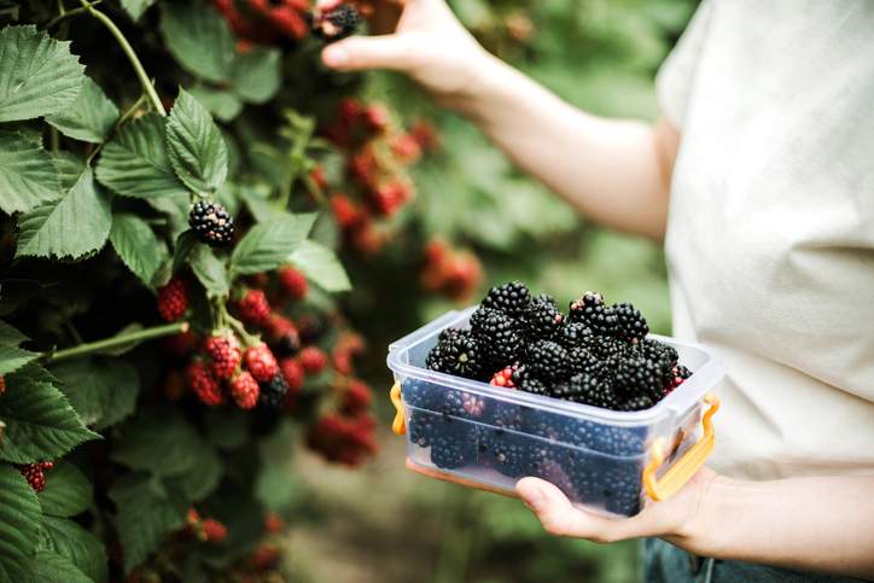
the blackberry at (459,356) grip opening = 2.1 centimetres
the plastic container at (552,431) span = 14.9 centimetres
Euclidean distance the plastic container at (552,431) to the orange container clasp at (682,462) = 6.6 centimetres
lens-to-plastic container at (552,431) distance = 55.1 centimetres
